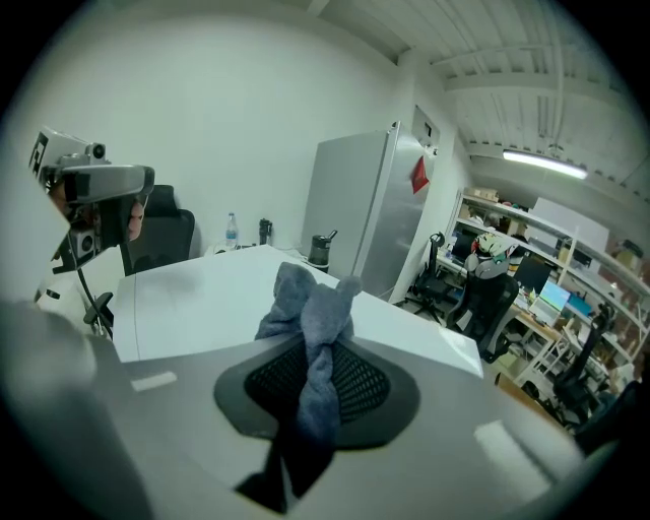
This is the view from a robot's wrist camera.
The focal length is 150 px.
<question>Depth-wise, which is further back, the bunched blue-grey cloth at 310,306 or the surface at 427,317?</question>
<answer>The surface at 427,317</answer>
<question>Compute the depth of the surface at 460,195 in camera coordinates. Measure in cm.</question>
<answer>200.2 cm</answer>
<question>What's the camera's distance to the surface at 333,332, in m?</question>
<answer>0.095 m</answer>
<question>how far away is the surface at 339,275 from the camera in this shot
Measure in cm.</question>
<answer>77.7 cm</answer>
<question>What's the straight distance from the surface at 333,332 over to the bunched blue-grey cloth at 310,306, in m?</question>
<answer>0.024 m</answer>
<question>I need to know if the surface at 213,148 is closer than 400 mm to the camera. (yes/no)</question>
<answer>No</answer>
